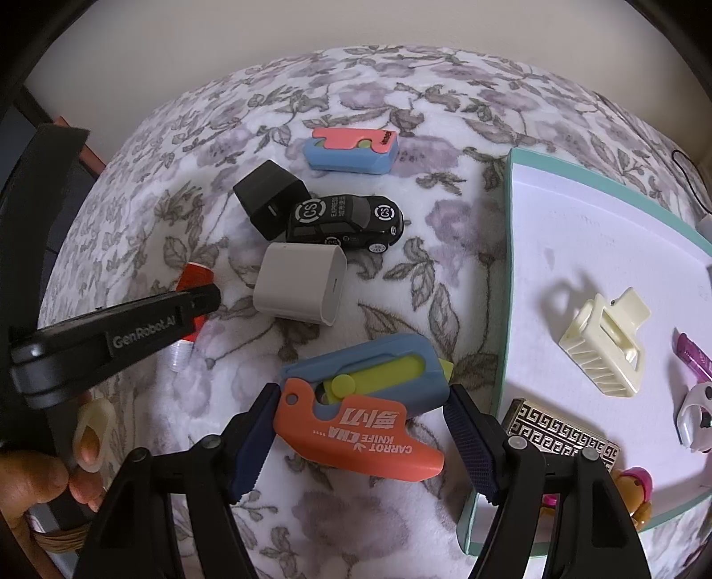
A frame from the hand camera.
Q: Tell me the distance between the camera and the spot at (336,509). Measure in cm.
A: Close to 12.5 cm.
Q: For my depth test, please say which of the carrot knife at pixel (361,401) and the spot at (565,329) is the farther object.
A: I'd go with the spot at (565,329).
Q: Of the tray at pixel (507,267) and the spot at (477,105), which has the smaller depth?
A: That would be the tray at pixel (507,267).
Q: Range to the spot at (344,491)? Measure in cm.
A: The spot at (344,491) sits about 12.8 cm away.
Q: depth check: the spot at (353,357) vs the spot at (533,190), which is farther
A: I'd go with the spot at (533,190).
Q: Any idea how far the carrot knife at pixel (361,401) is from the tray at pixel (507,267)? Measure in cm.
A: About 9.6 cm.
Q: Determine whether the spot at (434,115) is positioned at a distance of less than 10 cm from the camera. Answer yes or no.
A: no
